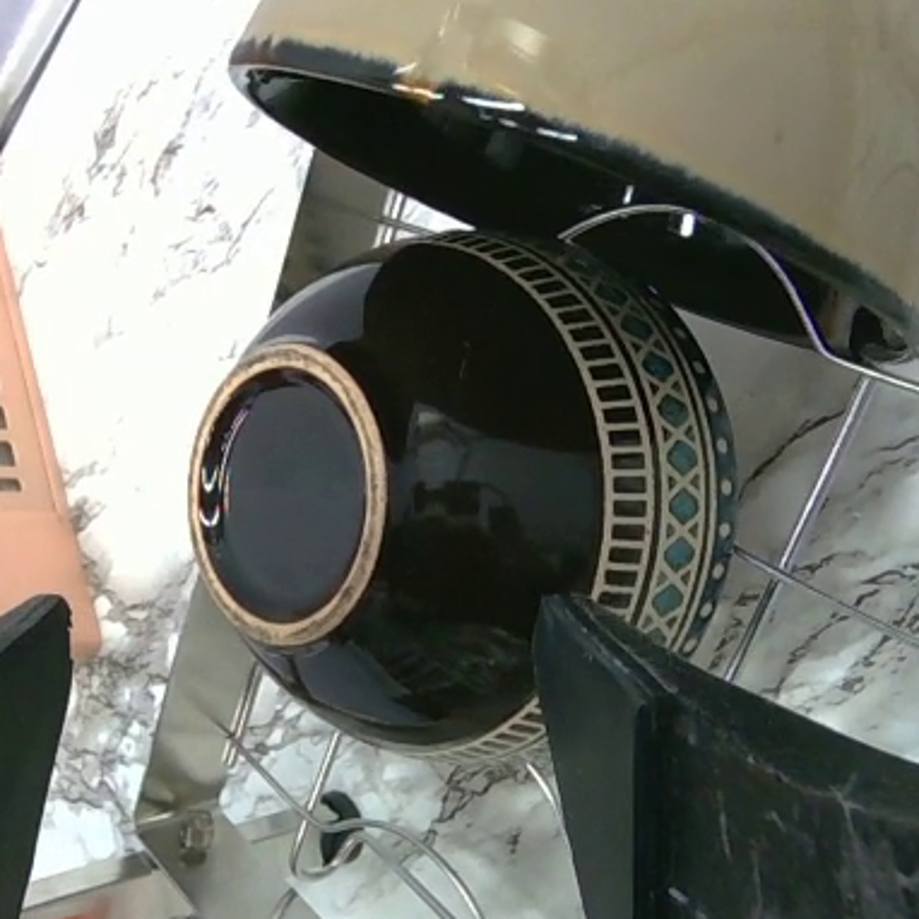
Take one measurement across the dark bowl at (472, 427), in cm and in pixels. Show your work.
True size: about 9.1 cm
Opposite edges: (240, 626), (696, 349)
Apparent size = sqrt((696 - 240)^2 + (626 - 349)^2) = 534 px
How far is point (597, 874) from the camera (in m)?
0.118
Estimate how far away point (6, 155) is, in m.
0.509
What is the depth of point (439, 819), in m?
0.283
